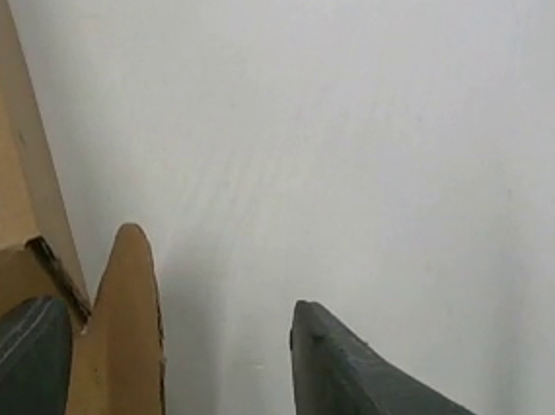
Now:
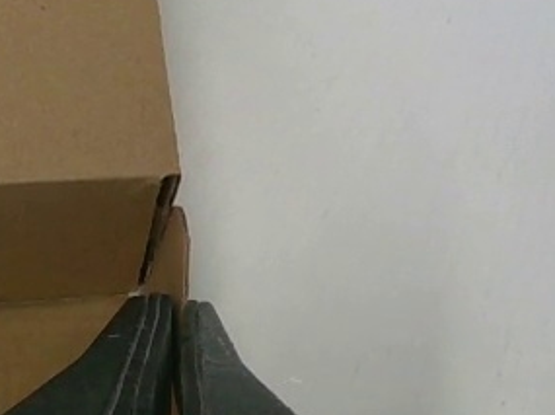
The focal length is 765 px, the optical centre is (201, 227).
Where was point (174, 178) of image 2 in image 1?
[38, 239]
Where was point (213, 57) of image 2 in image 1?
[117, 90]
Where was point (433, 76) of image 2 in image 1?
[333, 44]
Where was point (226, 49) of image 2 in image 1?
[129, 79]
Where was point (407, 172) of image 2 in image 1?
[323, 145]
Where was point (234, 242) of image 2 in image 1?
[169, 260]
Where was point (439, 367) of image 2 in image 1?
[387, 326]
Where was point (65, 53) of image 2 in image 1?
out of view
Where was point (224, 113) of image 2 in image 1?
[138, 141]
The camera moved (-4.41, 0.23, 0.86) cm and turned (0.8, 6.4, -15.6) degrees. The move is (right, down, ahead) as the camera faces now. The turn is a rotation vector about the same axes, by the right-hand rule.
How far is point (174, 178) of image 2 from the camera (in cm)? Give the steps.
Match in image 1: (38, 239)
Lens distortion: small
Without the rotation = (38, 239) rotated by (-0.8, -6.4, 15.6) degrees = (-51, 193)
Parallax in x = -51 − 174 = -225 px
Pixels from centre = -51 − 201 = -252 px
Depth = (focal length × move right − pixels from centre × move ahead) ÷ parallax = (765 × (-4.41) − (-252) × 0.86) ÷ (-225) = (-3373.65 − (-216.72)) ÷ (-225) = -3156.93 ÷ (-225) = 14.0 cm
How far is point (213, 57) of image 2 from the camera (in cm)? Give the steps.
Match in image 1: (117, 90)
Lens distortion: small
Without the rotation = (117, 90) rotated by (-0.8, -6.4, 15.6) degrees = (70, 69)
Parallax in x = 70 − 213 = -143 px
Pixels from centre = 70 − 201 = -131 px
Depth = (focal length × move right − pixels from centre × move ahead) ÷ parallax = (765 × (-4.41) − (-131) × 0.86) ÷ (-143) = (-3373.65 − (-112.66)) ÷ (-143) = -3260.99 ÷ (-143) = 22.8 cm
